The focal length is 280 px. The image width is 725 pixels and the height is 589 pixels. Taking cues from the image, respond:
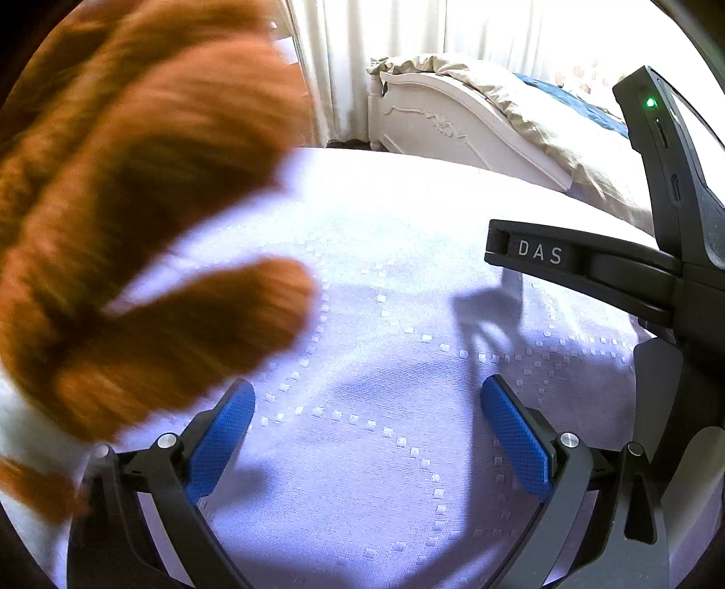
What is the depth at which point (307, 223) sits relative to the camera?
176 millimetres

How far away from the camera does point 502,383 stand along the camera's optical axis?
9.7cm

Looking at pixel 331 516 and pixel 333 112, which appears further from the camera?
pixel 333 112

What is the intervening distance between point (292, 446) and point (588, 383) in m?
0.15

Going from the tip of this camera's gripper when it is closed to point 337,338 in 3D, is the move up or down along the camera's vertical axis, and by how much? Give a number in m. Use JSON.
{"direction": "up", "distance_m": 0.020}

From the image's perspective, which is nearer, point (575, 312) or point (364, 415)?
point (364, 415)

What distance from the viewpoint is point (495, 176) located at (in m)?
0.22

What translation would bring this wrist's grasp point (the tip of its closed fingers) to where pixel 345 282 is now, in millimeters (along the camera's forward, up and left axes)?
(15, 47, 10)

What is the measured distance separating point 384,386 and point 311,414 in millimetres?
32

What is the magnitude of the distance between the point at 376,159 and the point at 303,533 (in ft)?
0.90

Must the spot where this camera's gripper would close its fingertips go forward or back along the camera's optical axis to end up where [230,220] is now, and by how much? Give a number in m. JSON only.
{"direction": "forward", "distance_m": 0.053}

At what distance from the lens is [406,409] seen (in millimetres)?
107

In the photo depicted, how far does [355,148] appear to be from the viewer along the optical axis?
5.311 ft

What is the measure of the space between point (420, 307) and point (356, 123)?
1808mm

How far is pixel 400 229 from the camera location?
171 mm

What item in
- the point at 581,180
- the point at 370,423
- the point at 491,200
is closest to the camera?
the point at 370,423

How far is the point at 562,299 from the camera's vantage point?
0.14 meters

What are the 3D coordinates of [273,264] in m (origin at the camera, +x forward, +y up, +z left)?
(0.155, 0.023, 0.054)

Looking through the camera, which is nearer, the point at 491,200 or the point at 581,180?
the point at 491,200

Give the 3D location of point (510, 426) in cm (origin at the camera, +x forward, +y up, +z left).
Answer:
(8.1, -4.3, -5.1)

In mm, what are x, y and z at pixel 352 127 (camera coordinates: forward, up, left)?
(1543, 1149, 84)

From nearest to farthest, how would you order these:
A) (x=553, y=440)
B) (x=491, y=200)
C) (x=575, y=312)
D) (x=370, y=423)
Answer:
1. (x=553, y=440)
2. (x=370, y=423)
3. (x=575, y=312)
4. (x=491, y=200)

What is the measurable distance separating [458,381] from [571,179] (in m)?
0.45

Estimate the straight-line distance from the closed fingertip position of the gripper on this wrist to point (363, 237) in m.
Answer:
0.09

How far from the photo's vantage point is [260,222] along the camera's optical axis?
0.590 feet

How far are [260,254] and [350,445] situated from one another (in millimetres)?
121
